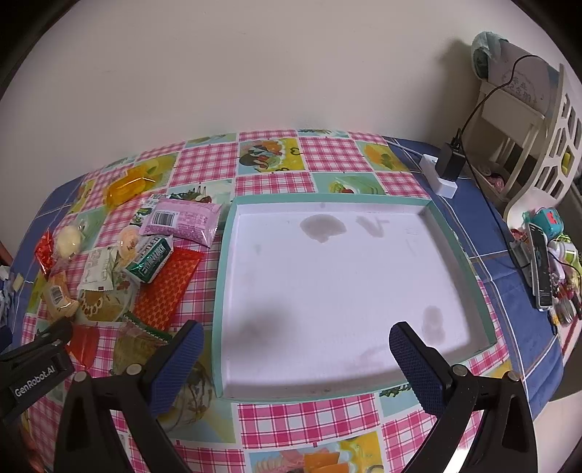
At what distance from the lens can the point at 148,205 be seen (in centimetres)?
27.5

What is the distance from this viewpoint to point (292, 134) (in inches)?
17.14

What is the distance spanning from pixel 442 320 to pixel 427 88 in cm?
56.4

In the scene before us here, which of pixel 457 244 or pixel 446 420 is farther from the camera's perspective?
pixel 457 244

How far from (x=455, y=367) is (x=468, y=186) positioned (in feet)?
1.76

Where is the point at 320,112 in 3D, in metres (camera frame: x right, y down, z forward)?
(0.058, -0.327, 0.434)

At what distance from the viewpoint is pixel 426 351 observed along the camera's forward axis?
0.07 m

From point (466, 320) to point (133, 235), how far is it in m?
0.44

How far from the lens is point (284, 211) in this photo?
295 millimetres

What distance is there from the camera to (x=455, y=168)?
0.32 metres

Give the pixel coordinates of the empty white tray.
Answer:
(487, 320)

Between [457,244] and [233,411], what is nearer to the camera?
[233,411]

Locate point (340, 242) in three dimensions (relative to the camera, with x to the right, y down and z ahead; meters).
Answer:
(0.056, -0.017, 0.271)

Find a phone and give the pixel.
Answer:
(540,266)

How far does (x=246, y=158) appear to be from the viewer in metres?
0.38

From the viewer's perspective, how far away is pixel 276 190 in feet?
1.08

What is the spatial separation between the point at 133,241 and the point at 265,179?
0.22m

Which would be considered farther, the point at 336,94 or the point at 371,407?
the point at 336,94

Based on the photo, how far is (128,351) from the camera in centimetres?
15.1
